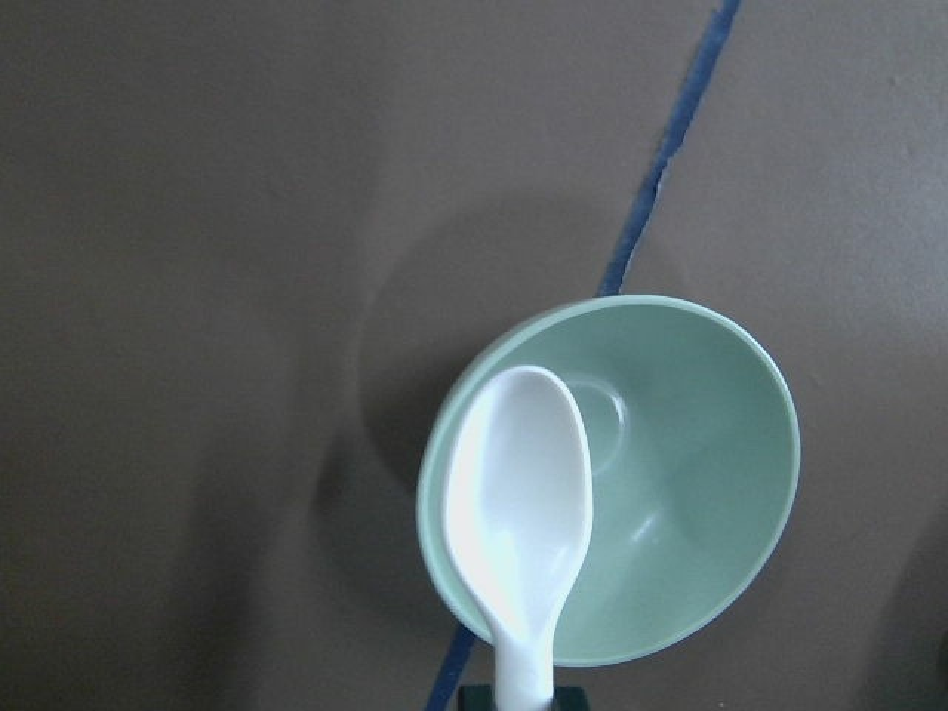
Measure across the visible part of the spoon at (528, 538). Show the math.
Real size ≈ 3.2 cm
Endpoints: (446, 538), (588, 538)
Apparent size = 588 - 446 = 142 px
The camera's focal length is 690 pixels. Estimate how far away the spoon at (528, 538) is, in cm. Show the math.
Depth = focal length × real size / apparent size = 690 × 3.2 / 142 = 15.5 cm
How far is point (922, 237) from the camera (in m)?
0.265
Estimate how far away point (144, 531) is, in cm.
23.5
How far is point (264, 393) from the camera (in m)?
0.231
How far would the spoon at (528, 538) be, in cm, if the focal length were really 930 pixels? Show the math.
Depth = focal length × real size / apparent size = 930 × 3.2 / 142 = 21.0 cm
